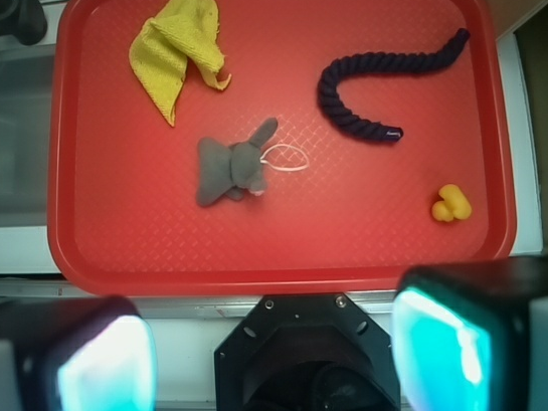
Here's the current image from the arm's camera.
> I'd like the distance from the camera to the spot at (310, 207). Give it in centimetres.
29.3 cm
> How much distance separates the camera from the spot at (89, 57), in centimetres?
30.6 cm
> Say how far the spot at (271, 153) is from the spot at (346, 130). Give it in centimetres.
6.9 cm
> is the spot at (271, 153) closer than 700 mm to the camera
yep
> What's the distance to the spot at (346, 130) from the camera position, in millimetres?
292 mm
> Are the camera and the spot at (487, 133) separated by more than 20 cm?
yep
